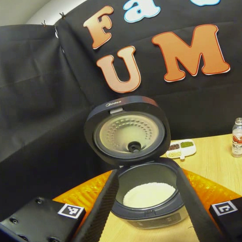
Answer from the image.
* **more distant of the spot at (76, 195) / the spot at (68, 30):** the spot at (68, 30)
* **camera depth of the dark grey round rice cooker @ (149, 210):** 26.1 centimetres
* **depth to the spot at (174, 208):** 23.9 centimetres
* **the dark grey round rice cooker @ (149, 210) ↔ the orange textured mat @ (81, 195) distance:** 25.1 centimetres
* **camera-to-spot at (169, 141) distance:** 39.0 centimetres
